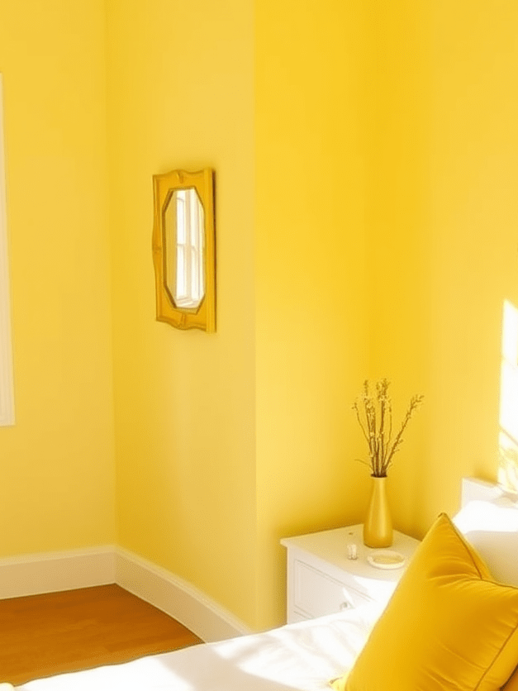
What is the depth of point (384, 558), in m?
3.445
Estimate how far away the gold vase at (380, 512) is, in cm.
355.5
